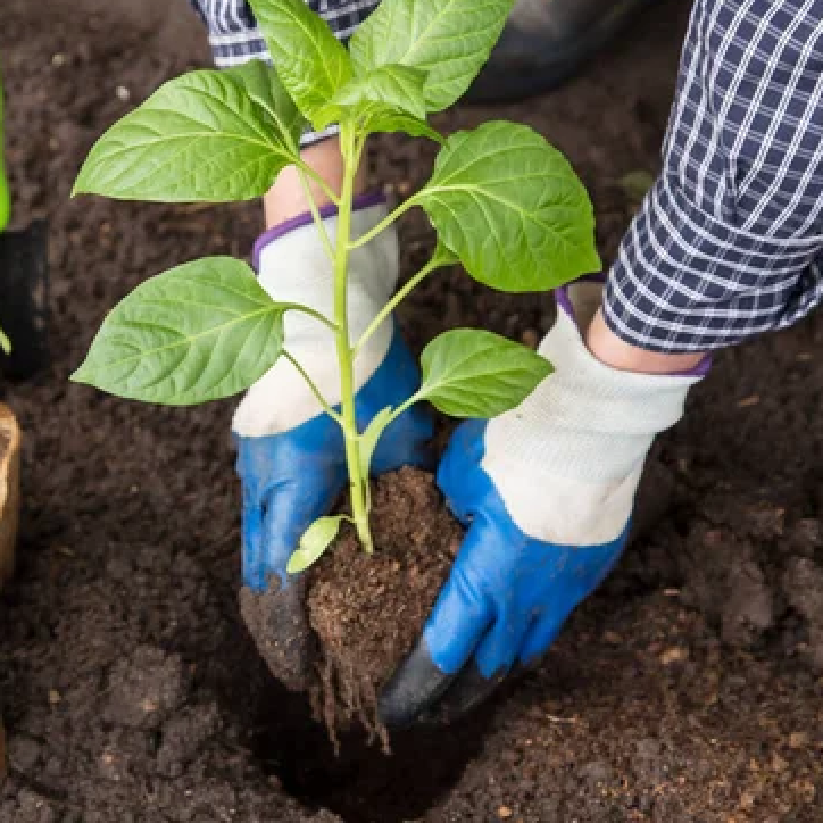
> the gardening glove seen at (x=305, y=433) how wide
[inches] Answer in JSON.
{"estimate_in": 3.6}
> The plant stem seen at (x=346, y=344), length end to end? [inches] Answer in JSON.
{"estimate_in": 6.6}
> Next, the distance between the plant stem seen at (x=346, y=344) and the gardening glove seen at (x=305, y=433). [inches] Answer in JSON.
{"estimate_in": 5.2}
